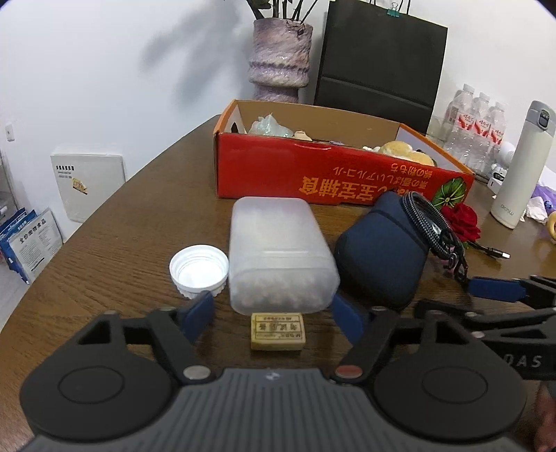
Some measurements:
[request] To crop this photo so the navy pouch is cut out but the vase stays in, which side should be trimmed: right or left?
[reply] right
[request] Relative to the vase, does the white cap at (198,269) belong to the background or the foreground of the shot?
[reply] the foreground
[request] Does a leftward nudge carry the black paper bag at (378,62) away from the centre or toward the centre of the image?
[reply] toward the centre
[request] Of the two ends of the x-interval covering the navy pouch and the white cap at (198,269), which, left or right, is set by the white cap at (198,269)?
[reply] left
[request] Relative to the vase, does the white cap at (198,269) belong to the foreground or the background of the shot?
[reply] the foreground
